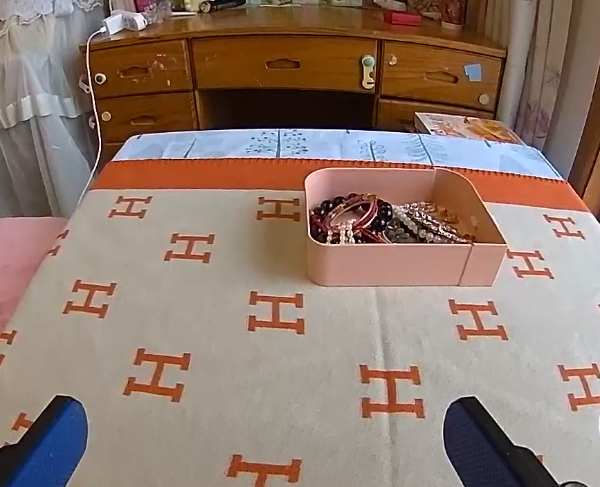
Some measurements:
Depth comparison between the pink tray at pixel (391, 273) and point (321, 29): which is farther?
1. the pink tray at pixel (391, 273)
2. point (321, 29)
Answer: 2.
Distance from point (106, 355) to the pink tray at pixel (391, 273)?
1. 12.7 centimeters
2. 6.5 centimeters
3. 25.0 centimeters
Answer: 3.
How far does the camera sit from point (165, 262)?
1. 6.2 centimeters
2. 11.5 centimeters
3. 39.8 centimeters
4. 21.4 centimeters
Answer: 3.
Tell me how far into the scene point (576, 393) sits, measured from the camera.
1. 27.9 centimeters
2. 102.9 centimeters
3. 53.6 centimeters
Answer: 1.
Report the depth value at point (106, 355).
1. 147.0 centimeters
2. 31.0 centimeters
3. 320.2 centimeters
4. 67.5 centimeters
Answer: 2.
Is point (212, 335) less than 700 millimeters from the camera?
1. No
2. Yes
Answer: 2.
